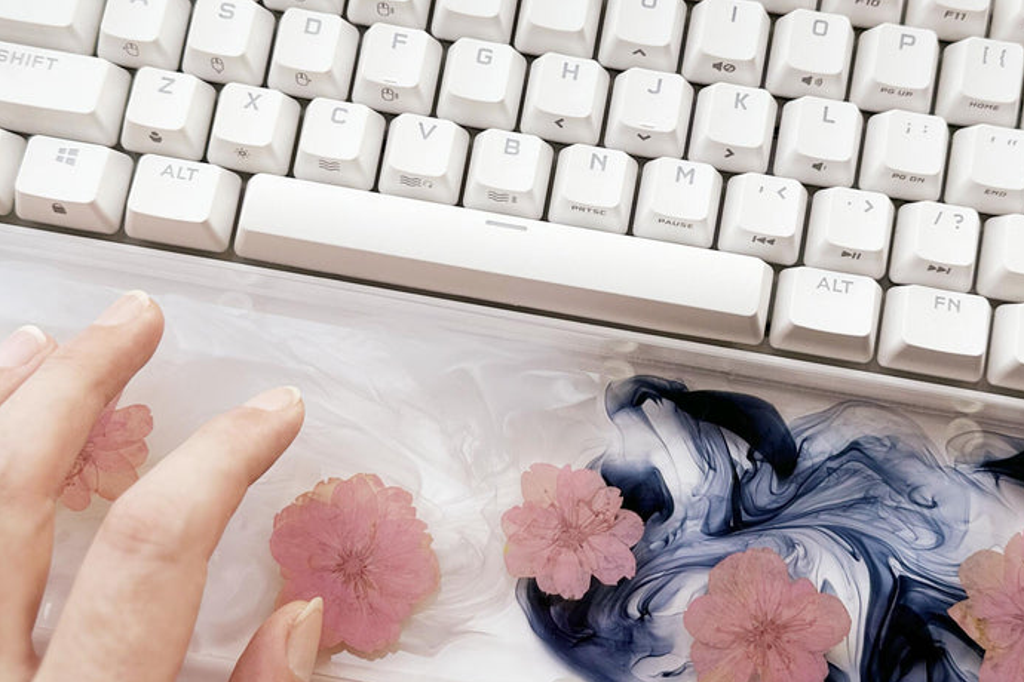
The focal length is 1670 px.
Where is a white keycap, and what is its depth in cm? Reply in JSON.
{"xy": [508, 258], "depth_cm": 36.4}
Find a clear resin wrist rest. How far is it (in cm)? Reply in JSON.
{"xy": [727, 532], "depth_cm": 37.0}
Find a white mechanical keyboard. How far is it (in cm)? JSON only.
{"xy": [591, 104], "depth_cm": 36.8}
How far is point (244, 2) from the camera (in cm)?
37.0
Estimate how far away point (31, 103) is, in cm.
36.2
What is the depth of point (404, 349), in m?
0.378
